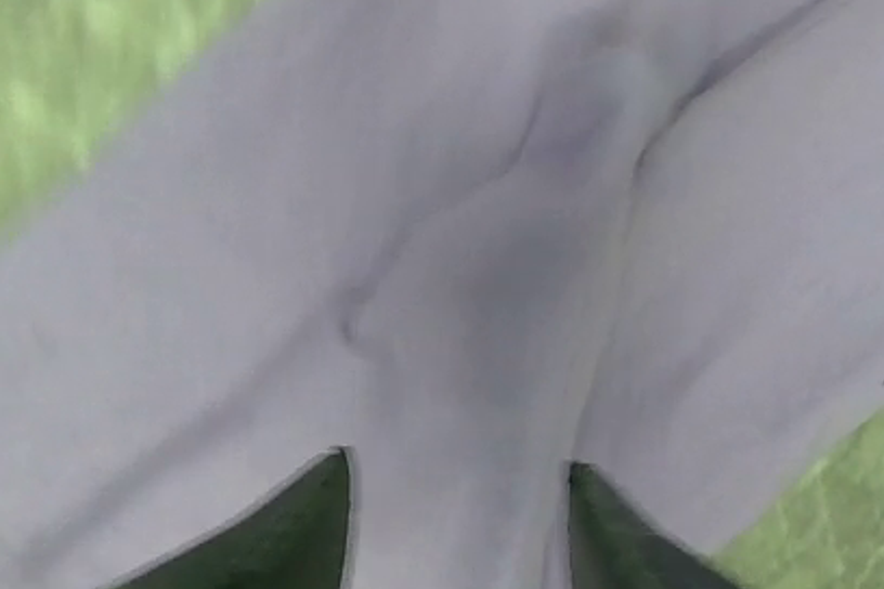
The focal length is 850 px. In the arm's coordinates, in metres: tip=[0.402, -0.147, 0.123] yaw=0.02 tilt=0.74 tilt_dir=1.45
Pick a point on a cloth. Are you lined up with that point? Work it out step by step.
Cloth: pixel (631, 163)
Where the gripper would land if lowered straight down: (427, 378)
Gap right in the image ~ 0.061 m
Gap up in the image ~ 0.065 m
Image right, in the arm's axes = (cos(yaw), sin(yaw)) = (cos(0.02), sin(0.02)) = (1.000, 0.020)
Image up, in the arm's axes = (-sin(yaw), cos(yaw)) = (-0.020, 1.000)
Move = gap right * image right + gap up * image up = 0.061 * (1.000, 0.020) + 0.065 * (-0.020, 1.000) = (0.060, 0.066) m
Target = tip + move = (0.402, -0.147) + (0.060, 0.066) = (0.462, -0.081) m
Distance to move = sqrt(0.060**2 + 0.066**2) = 0.089 m
Lined up (within 0.02 m)? 0.089 >= 0.02, so no
